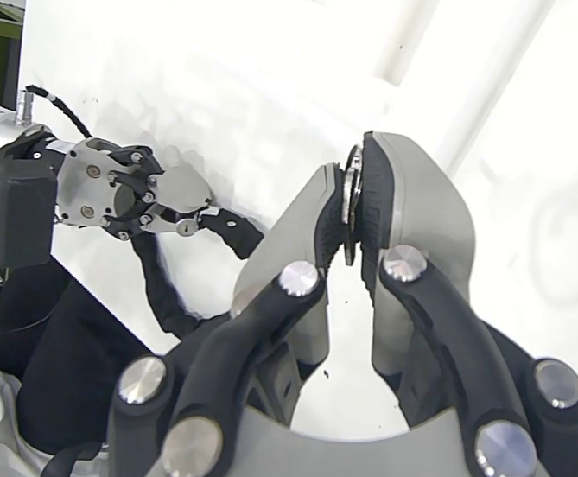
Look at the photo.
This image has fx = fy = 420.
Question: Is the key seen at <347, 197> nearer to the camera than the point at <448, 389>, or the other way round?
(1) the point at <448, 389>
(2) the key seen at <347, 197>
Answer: (1) the point at <448, 389>

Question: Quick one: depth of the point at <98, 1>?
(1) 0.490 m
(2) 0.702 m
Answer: (1) 0.490 m

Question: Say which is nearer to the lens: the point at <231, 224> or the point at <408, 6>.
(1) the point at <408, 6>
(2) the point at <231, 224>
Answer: (1) the point at <408, 6>

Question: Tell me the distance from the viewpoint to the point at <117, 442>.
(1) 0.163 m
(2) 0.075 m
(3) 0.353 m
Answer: (2) 0.075 m

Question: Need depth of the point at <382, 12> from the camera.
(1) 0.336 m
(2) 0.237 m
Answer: (2) 0.237 m

